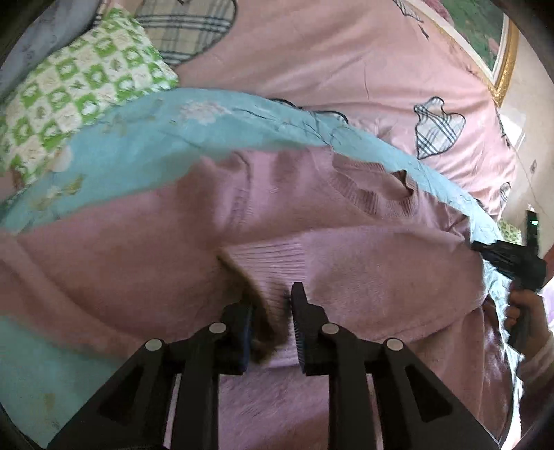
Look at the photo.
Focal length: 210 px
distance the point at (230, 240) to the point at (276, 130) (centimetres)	21
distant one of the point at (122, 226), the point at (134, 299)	point at (122, 226)
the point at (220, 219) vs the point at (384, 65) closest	point at (220, 219)
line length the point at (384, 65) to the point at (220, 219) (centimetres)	40
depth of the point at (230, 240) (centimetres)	16
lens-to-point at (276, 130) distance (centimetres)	29
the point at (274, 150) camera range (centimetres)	26
